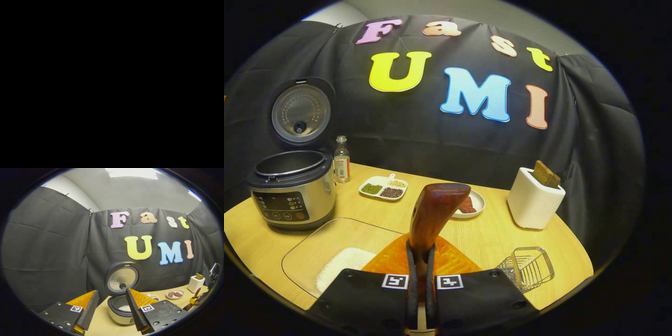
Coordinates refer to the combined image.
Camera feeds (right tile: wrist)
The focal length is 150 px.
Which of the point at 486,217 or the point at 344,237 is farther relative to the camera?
the point at 486,217

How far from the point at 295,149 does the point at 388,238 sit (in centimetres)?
39.9

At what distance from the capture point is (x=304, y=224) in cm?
18.9

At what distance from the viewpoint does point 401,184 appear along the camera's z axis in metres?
0.564

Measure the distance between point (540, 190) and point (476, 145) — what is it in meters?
0.482

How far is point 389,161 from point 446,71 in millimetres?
652

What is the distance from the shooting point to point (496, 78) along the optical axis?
68.2cm

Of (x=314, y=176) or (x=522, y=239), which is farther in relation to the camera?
(x=522, y=239)

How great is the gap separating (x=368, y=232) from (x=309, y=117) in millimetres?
402

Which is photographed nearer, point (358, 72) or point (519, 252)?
point (519, 252)

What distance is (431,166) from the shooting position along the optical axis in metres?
0.797

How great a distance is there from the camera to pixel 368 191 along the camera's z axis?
1.497 feet

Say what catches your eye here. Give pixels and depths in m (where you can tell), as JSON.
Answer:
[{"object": "open cooker", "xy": [290, 192]}, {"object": "spoon", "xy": [433, 215], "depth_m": 0.084}, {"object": "rice", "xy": [341, 267]}, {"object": "clear tray", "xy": [309, 244]}]

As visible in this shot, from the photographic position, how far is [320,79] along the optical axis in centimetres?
20.5

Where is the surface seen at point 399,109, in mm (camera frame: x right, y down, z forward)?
(-240, -342, 681)

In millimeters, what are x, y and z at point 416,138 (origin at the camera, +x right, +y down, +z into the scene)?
(-159, -171, 743)

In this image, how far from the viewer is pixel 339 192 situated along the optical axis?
16.21 inches

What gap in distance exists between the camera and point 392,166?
2.532ft
